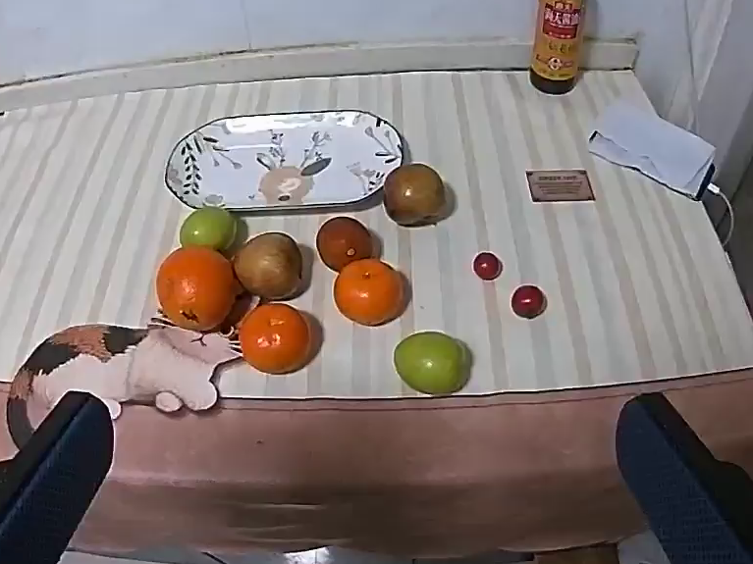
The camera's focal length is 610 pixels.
Which is nearer the left edge of the frame, the sauce bottle at pixel (562, 1) or the green apple at pixel (430, 360)?
=> the green apple
Which way would a fan aimed from the green apple at pixel (430, 360) at the sauce bottle at pixel (562, 1) push the air, right or left as seen by the camera?
=> right
If claim one is that the oval plate at pixel (310, 156) is narrower than the green apple at pixel (430, 360) and claim two is that the oval plate at pixel (310, 156) is wider than the green apple at pixel (430, 360), which is accurate, claim one or claim two?
=> claim two
